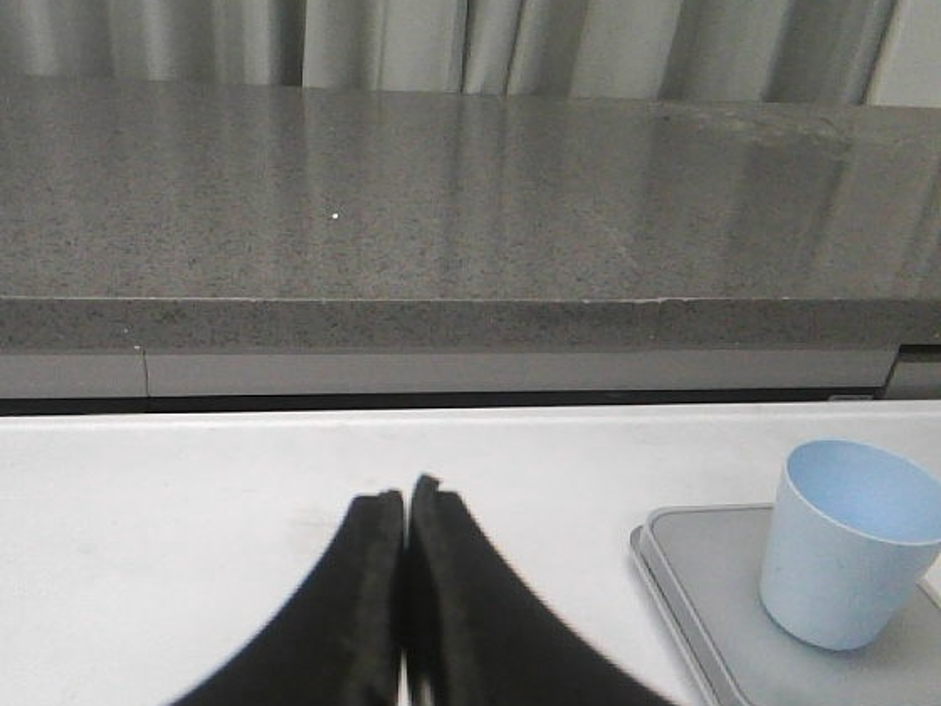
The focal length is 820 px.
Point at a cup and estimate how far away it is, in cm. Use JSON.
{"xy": [849, 542], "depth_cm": 36.5}
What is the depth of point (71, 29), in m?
1.07
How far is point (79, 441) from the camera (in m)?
0.57
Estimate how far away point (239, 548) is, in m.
0.49
